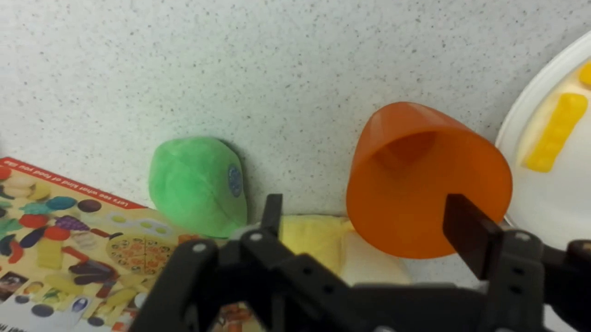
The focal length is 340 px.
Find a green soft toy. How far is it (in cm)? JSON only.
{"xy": [195, 169], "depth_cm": 21.0}
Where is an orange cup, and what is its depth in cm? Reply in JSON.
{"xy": [423, 159], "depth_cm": 21.6}
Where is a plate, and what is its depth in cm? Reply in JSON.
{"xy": [548, 211], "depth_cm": 24.8}
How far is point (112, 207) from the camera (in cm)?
28.0
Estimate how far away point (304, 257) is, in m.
0.100
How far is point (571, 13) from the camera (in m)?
0.189
